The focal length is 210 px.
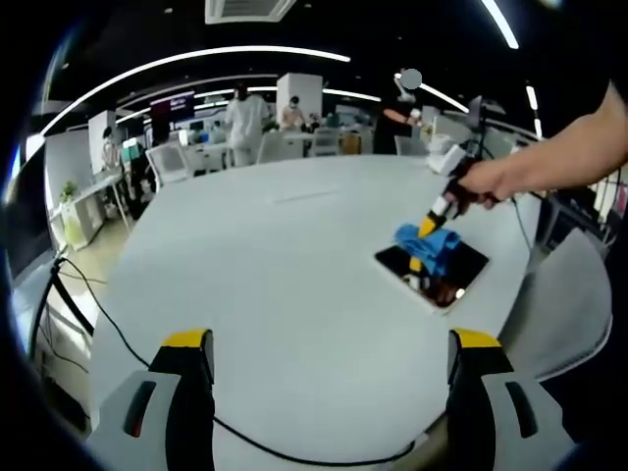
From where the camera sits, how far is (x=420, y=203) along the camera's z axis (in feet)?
1.98

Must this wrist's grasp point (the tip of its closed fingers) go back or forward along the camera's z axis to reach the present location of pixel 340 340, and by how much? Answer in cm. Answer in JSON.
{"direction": "forward", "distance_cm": 10.1}

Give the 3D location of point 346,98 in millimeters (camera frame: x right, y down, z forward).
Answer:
(641, -4141, 5068)

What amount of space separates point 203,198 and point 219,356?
23.54 inches

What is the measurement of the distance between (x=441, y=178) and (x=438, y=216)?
0.81 m

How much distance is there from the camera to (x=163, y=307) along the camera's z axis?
238 millimetres

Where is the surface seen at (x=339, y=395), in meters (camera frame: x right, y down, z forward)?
(0.014, 0.155, 0.165)

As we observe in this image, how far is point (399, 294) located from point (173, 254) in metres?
0.44

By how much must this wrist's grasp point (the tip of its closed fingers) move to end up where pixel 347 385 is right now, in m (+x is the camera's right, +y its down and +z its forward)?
(0.026, 0.098, 0.051)

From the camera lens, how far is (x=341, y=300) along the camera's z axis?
279mm

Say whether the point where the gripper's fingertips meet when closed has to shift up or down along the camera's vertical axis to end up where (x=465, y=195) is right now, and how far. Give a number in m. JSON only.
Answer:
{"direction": "up", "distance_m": 0.127}

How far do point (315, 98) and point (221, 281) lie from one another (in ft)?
20.38

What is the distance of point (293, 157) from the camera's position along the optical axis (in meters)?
2.96

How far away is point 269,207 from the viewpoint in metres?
0.55

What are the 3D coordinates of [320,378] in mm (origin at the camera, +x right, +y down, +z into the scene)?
(-5, 144, 183)

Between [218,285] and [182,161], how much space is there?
185.9 cm

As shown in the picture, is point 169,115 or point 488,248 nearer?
point 488,248

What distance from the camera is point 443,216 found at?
33.3cm

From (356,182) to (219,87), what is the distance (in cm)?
588.7

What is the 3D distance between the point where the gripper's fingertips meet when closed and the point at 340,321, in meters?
0.14

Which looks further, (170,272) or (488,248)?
(488,248)

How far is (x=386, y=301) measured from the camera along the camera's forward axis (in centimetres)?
27.6

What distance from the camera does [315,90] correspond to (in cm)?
489.3

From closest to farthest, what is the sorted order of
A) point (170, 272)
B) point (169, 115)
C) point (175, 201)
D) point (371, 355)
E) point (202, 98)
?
point (371, 355), point (170, 272), point (175, 201), point (169, 115), point (202, 98)

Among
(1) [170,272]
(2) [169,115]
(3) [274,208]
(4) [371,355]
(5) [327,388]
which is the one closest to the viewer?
(5) [327,388]

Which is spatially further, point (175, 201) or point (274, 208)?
point (175, 201)

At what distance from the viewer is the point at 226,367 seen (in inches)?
7.16
